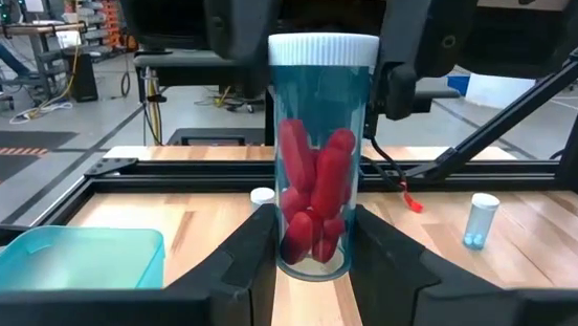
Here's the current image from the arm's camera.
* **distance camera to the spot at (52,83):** 377.1 centimeters
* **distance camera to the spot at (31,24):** 340.0 centimeters
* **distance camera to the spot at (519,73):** 14.0 centimeters
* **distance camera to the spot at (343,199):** 8.7 centimeters
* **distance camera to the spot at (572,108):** 392.2 centimeters
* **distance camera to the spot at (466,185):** 51.1 centimeters
